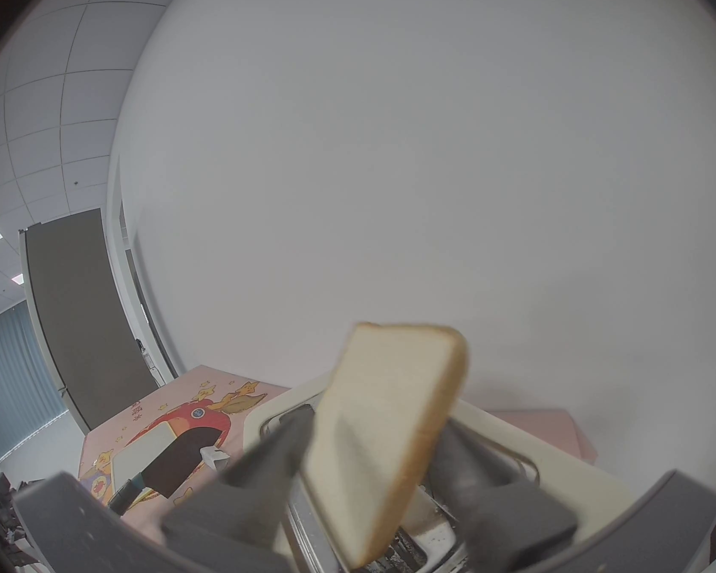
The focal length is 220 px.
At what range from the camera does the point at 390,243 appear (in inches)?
9.97

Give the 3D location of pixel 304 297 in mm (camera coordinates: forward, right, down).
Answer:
(359, -88, 17)

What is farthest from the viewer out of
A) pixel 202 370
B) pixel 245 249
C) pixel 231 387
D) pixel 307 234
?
pixel 202 370

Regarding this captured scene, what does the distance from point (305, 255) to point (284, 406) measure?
231 millimetres

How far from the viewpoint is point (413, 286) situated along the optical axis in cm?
25.3

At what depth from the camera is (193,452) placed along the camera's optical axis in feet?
0.86

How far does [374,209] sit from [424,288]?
4.28 inches

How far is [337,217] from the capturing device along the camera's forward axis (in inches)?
11.11

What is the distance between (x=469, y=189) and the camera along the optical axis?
0.629 ft

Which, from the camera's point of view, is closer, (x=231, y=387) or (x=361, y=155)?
(x=361, y=155)

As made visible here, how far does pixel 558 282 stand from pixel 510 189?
10.4cm

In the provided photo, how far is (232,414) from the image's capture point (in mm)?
402

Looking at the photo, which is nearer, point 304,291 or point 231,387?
point 304,291

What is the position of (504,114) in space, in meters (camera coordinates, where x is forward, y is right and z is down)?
(0.150, 0.134, -0.164)

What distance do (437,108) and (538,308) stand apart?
0.23 m

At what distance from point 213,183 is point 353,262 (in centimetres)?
39.0

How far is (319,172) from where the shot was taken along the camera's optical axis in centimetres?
27.7

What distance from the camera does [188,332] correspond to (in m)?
0.76

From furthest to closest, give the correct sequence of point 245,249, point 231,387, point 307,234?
point 231,387 > point 245,249 > point 307,234

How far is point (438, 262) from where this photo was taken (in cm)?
22.9

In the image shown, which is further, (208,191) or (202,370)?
(202,370)

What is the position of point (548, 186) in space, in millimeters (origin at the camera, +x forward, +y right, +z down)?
(152, 173, -95)

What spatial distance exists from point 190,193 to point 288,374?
51.4 cm
